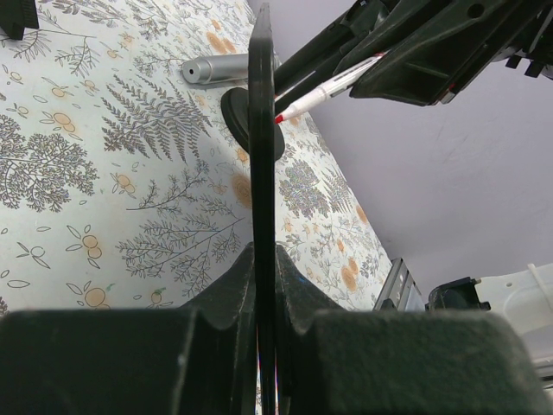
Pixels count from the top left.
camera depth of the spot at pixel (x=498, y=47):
22.0 cm.
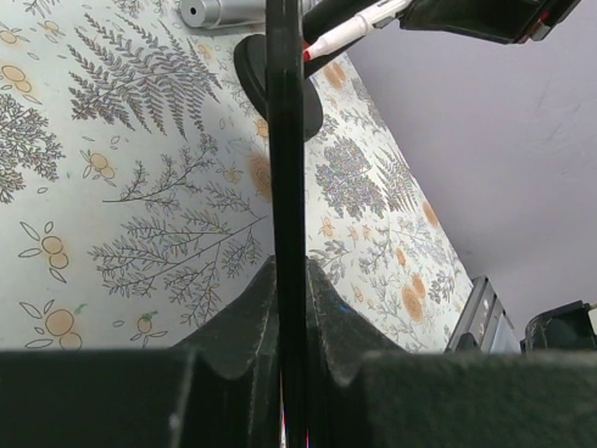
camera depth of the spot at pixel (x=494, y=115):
68.7 cm.
